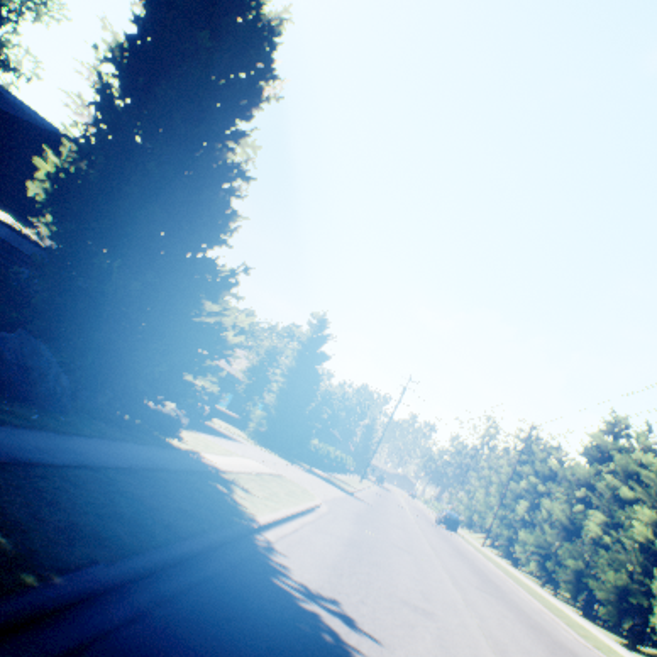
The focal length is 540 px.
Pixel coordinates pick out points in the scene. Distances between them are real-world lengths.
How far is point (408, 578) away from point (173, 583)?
8031 millimetres

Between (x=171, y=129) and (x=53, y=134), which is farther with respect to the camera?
(x=53, y=134)

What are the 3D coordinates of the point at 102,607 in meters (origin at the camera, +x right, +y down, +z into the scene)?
(-1.64, 2.06, 4.17)

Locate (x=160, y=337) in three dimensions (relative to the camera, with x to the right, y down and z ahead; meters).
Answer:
(-3.92, 0.23, 13.35)

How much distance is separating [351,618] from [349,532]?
26.8 ft

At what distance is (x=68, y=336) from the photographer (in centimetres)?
1459

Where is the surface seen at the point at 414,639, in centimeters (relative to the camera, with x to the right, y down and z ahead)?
(118, 419, 718)

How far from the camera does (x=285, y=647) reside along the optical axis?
4947 mm

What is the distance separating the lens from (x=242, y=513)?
374 inches

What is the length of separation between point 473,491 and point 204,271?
67013 millimetres

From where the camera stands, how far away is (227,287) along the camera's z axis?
14.1 metres

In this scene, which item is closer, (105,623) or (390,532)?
(105,623)

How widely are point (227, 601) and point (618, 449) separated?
3415cm

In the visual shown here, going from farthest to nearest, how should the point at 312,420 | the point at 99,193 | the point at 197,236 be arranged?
1. the point at 312,420
2. the point at 197,236
3. the point at 99,193

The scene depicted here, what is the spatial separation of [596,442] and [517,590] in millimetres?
15114

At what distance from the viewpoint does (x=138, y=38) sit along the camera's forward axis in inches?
542

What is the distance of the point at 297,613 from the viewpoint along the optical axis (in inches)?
237

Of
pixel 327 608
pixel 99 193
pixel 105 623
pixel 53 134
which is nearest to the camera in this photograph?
pixel 105 623

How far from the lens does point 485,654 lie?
27.0 feet

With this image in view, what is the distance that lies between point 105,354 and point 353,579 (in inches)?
306

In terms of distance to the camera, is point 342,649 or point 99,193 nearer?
point 342,649

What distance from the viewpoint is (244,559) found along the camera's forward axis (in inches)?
284

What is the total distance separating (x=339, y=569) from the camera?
9342 mm
